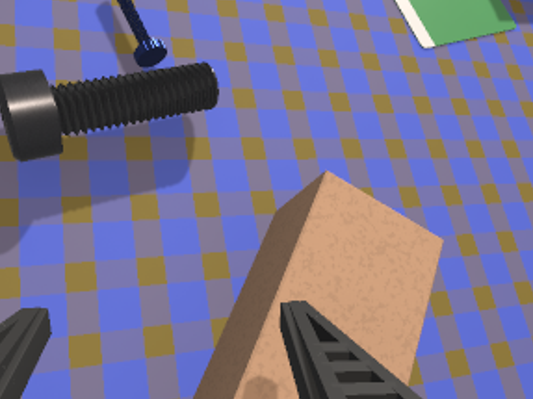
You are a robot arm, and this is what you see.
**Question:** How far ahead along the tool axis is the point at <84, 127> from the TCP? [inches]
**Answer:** 2.5 inches.

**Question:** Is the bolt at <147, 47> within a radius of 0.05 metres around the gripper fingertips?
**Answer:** Nope.

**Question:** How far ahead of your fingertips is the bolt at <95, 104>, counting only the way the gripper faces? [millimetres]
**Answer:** 66 millimetres.

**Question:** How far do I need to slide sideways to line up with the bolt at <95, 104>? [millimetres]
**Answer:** 28 millimetres left.

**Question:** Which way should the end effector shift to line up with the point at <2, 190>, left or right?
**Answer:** Left.

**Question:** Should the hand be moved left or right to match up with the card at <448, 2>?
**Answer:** Right.

